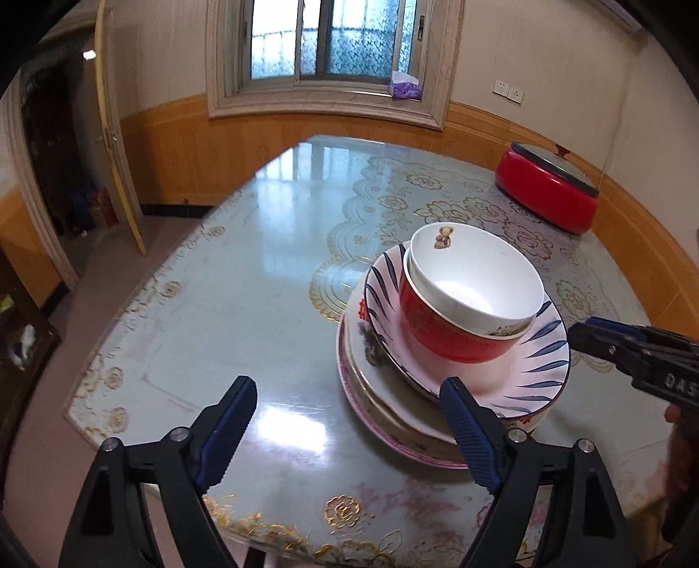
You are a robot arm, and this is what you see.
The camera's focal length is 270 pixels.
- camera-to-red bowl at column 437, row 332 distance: 17.1 cm.
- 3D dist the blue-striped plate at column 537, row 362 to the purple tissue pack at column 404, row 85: 141.2 cm.
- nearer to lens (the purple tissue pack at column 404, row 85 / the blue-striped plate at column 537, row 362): The blue-striped plate.
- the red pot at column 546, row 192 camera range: 46.9 cm.
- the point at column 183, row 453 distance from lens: 6.0 cm.
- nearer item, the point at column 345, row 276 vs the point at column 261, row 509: The point at column 261, row 509.
